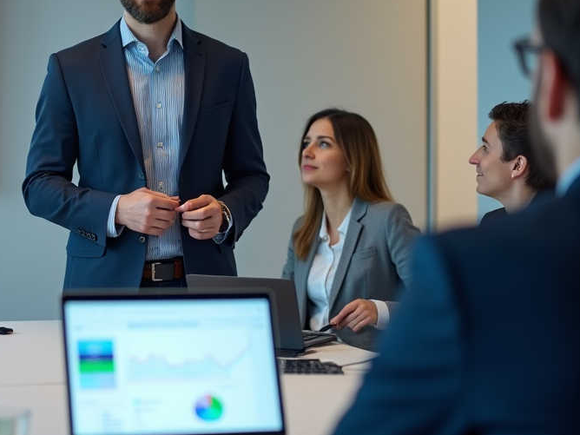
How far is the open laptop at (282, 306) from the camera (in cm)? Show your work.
Edges: (186, 276), (335, 339)
Physical size ≈ 39.2 cm
Size in the image = √((335 − 186)² + (339 − 276)²) = 162 px
Focal length ≈ 940 px
Distance = focal length × physical size ÷ size in the image = 940 × 39.2 ÷ 162 = 227.5 cm
